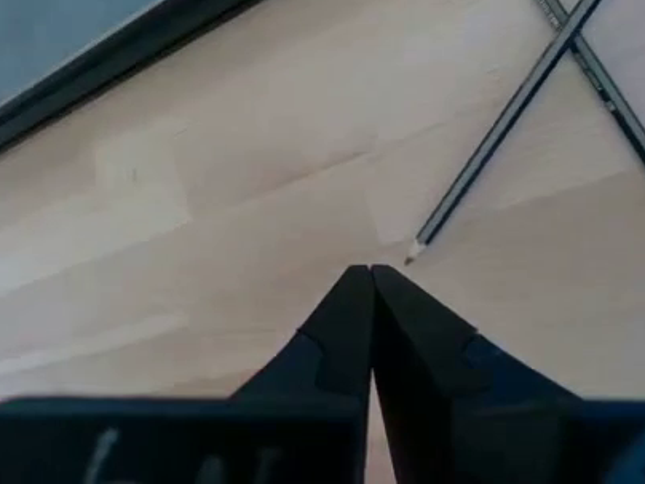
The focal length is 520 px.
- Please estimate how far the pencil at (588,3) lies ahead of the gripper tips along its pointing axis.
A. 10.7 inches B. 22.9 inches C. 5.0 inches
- C
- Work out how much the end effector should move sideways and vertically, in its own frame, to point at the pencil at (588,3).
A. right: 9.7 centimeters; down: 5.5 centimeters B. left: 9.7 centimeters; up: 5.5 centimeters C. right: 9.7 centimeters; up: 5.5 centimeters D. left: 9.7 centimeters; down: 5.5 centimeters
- C
